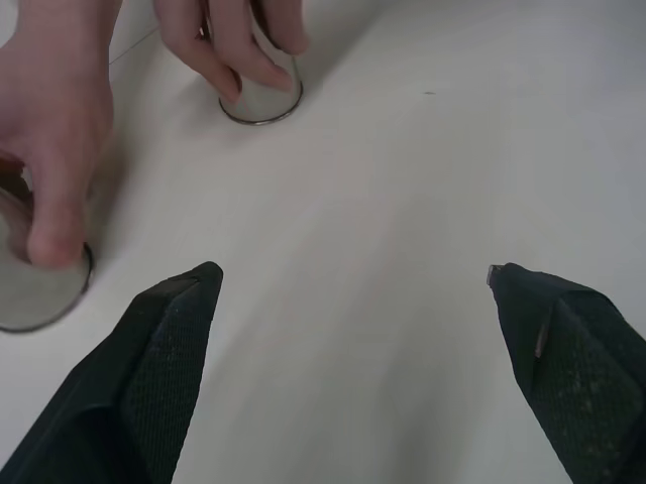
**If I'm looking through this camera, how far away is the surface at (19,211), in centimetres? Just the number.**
19.5

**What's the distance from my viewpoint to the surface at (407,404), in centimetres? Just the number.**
17.1

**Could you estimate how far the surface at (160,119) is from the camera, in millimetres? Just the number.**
284

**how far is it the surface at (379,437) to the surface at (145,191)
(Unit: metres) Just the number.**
0.197

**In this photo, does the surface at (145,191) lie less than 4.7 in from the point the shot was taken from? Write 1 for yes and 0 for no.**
0

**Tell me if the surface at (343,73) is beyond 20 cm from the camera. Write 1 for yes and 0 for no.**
1

